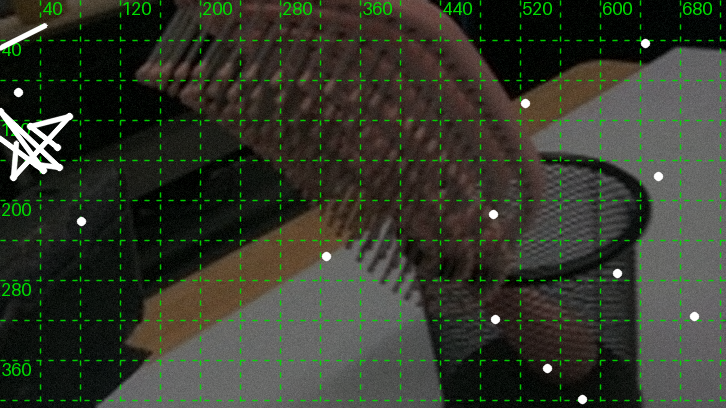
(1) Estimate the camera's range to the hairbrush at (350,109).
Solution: 14.8 centimetres
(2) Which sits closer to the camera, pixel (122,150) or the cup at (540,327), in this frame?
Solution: the cup at (540,327)
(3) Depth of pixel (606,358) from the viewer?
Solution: 24.3 centimetres
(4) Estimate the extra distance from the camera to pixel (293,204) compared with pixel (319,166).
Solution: 188.2 centimetres
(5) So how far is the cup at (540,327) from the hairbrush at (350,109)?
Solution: 11.7 centimetres
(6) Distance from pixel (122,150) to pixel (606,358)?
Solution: 163.7 centimetres
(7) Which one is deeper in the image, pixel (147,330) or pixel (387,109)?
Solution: pixel (147,330)
